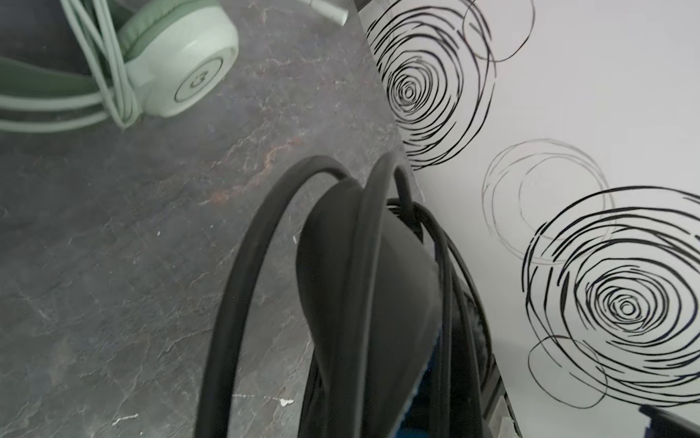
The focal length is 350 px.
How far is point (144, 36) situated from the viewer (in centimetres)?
22.6

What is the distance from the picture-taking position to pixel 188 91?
0.928ft

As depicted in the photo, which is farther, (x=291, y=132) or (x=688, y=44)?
(x=688, y=44)

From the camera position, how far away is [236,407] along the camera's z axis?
11.48 inches

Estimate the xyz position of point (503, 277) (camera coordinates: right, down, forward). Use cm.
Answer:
(28.5, 10.0, 65.5)

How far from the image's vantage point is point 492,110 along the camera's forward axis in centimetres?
61.7

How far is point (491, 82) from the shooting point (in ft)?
2.00

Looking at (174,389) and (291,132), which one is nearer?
(174,389)

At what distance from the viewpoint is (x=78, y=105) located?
21.0 cm

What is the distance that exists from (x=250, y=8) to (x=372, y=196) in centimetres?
44.4

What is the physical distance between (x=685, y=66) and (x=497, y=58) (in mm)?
245

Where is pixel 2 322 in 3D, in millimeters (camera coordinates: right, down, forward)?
(-204, 56, 200)

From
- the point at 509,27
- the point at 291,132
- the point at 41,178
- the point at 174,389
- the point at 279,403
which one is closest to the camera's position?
the point at 41,178

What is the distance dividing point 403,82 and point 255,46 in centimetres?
36.9

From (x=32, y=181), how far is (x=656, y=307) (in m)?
0.76

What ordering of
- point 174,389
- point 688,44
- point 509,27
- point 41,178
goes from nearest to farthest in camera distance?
1. point 41,178
2. point 174,389
3. point 688,44
4. point 509,27

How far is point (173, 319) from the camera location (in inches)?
10.69

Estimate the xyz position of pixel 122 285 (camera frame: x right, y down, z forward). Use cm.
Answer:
(-16.6, 4.5, 25.1)

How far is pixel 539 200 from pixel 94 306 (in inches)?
24.53

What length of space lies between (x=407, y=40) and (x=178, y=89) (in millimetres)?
546

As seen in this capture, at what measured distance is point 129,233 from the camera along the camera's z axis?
0.26m

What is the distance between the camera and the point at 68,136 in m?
0.25

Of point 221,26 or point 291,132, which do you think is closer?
point 221,26
